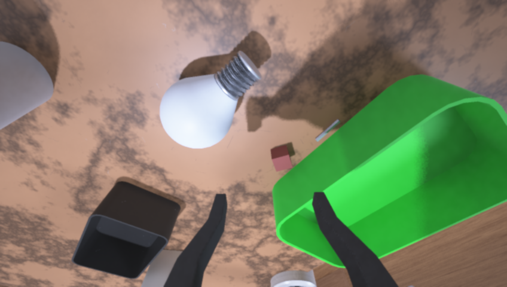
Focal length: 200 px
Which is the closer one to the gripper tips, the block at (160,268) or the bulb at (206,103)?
The bulb
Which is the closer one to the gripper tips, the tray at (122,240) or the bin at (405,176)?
The bin
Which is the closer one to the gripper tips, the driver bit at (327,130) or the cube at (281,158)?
The cube
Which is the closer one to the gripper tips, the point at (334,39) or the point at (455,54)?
The point at (334,39)
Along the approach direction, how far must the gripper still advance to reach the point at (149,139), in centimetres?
8.2 cm
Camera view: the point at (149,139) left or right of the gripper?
Left
